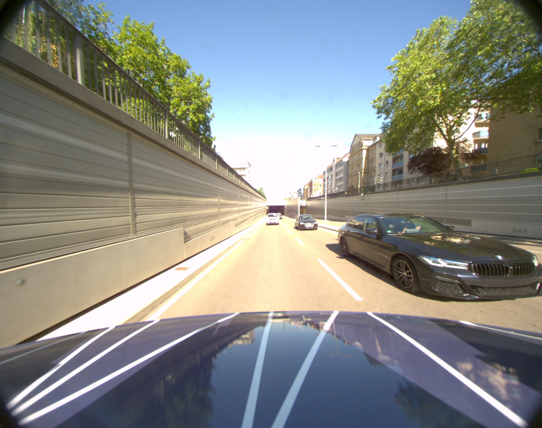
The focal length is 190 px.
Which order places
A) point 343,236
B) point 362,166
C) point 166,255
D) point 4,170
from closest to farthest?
1. point 4,170
2. point 166,255
3. point 343,236
4. point 362,166

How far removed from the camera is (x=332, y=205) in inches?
1799

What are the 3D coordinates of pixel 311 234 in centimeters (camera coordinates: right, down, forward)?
(303, 139, 1454)

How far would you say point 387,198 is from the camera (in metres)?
23.5

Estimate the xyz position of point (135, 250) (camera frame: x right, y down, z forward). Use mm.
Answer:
(-2718, 681, 3783)

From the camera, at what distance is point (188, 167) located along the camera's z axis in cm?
617

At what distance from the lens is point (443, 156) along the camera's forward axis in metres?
26.6

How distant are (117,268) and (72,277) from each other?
757mm

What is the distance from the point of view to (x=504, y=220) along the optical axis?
1159 cm

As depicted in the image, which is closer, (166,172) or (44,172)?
(44,172)

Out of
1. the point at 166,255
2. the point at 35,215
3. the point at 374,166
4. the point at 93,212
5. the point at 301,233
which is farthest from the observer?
the point at 374,166

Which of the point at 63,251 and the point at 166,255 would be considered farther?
the point at 166,255

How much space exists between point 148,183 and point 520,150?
1428 inches

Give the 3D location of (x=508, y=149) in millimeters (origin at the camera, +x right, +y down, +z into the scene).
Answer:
(28345, -7972, 22795)

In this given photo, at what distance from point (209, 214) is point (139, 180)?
428 cm

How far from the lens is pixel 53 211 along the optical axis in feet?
7.99

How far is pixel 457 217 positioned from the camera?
14579 millimetres

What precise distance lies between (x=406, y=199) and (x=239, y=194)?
17473 mm

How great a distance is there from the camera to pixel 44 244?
234cm

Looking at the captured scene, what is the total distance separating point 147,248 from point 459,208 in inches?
780

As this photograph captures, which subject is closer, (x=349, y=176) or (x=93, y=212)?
(x=93, y=212)

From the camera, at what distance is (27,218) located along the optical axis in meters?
2.18

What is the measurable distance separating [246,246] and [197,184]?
4.53 m
